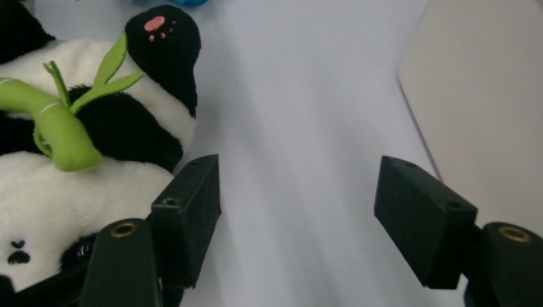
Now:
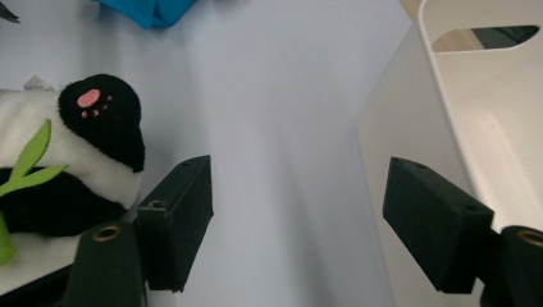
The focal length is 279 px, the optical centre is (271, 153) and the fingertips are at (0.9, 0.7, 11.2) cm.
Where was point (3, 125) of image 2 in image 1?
[75, 55]
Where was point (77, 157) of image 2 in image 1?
[142, 88]
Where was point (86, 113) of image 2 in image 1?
[153, 36]
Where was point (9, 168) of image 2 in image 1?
[87, 86]
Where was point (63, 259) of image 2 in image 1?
[138, 176]
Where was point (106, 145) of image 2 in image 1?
[169, 76]
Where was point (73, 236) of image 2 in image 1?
[142, 161]
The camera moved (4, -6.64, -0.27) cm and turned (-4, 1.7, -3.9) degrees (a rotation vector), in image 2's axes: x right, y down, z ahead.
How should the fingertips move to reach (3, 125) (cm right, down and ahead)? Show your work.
Match in image 1: (75, 55)
Lens distortion: small
Corrected for the turn = (75, 55) rotated by (4, -1.7, 3.9) degrees = (64, 16)
Disparity in y = 16 - 125 = -109 px
Pixels from centre = 16 - 153 = -137 px
Depth = (focal length * move down - pixels from centre * move ahead) / disparity = (279 * (-6.64) - (-137) * (-0.27)) / (-109) = (-1852.56 - 36.99) / (-109) = -1889.55 / (-109) = 17.3 cm
Right of the camera ≈ -16.8 cm
Down from the camera ≈ -1.7 cm
Offset = (right, down, depth) - fingertips = (-16.8, -1.7, 17.3) - (0.9, 0.7, 11.2) = (-17.7, -2.4, 6.1) cm
Is that point where the fingertips would close? no
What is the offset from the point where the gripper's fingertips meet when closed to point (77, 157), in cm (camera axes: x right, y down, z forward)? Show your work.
Match in image 1: (142, 88)
Lens distortion: small
Corrected for the turn = (142, 88) rotated by (4, -1.7, 3.9) degrees = (135, 57)
Disparity in y = 57 - 157 = -100 px
Pixels from centre = 57 - 153 = -96 px
Depth = (focal length * move down - pixels from centre * move ahead) / disparity = (279 * (-6.64) - (-96) * (-0.27)) / (-100) = (-1852.56 - 25.92) / (-100) = -1878.48 / (-100) = 18.8 cm
Right of the camera = (x - centre x) * depth / focal length = (77 - 271) * 18.8 / 279 = -13.1 cm
Down from the camera = (y - centre y) * depth / focal length = (157 - 153) * 18.8 / 279 = 0.3 cm
Offset = (right, down, depth) - fingertips = (-13.1, 0.3, 18.8) - (0.9, 0.7, 11.2) = (-14.0, -0.4, 7.6) cm
Is that point where the fingertips would close? no
